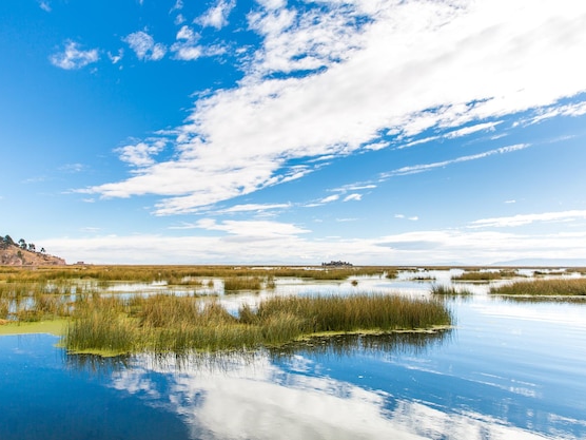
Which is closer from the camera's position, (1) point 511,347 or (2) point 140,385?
(2) point 140,385

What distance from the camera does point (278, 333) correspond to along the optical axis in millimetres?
12813

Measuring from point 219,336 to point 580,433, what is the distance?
8.70m

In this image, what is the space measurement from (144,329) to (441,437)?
31.1 feet

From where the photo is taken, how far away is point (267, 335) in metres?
12.7

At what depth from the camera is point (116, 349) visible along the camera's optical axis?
11.1 metres

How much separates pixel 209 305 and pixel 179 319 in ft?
8.13

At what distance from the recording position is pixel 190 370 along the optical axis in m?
9.59

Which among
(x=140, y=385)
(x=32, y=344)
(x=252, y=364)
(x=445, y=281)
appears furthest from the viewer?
(x=445, y=281)

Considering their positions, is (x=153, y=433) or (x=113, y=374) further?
(x=113, y=374)

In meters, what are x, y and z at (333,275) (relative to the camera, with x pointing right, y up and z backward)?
(5.20, -7.21, -50.85)

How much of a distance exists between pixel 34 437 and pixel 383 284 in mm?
35407

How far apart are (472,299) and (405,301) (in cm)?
1266

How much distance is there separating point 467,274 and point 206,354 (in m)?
51.8

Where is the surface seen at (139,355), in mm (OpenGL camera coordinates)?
(-4206, -3711, -10830)

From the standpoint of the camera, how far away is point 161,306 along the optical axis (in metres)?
15.1

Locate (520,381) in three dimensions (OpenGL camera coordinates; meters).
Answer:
(5.31, -3.78, -9.30)

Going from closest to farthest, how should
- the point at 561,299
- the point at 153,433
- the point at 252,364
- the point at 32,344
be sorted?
the point at 153,433
the point at 252,364
the point at 32,344
the point at 561,299

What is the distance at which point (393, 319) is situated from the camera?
50.8 feet

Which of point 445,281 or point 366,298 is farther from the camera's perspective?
point 445,281

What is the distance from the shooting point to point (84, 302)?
57.6 feet

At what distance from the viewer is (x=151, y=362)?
33.4 ft

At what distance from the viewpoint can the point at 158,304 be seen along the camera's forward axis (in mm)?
15650
